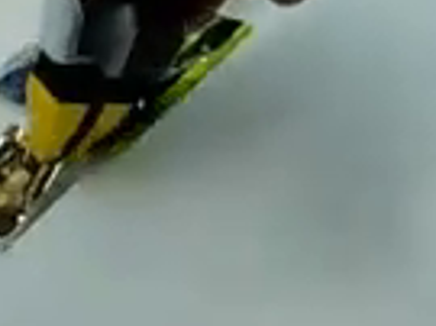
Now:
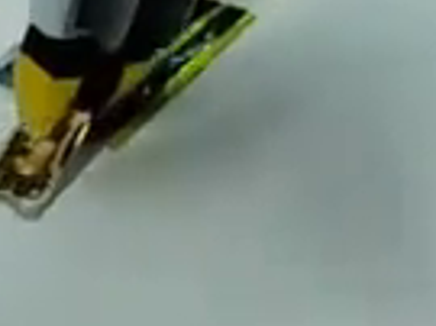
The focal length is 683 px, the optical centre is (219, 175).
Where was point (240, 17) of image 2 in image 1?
[236, 29]
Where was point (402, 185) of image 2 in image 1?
[398, 193]
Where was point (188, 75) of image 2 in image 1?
[185, 86]
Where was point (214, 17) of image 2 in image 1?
[210, 29]
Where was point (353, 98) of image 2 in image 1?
[350, 106]
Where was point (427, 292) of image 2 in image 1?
[424, 298]
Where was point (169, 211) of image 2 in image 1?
[167, 219]
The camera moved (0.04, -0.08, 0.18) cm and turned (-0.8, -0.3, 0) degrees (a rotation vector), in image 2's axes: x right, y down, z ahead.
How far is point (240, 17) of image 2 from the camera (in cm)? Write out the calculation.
Match in image 1: (236, 29)
Lens distortion: small
Without the rotation = (236, 29) rotated by (0.8, 0.3, 0) degrees = (240, 19)
Parallax in y = 19 − 17 = 2 px, too small to triangulate
Depth ≈ 37.9 cm
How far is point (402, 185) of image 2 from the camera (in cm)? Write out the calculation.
Match in image 1: (398, 193)
Lens distortion: too large to triangulate
Depth ≈ 26.6 cm
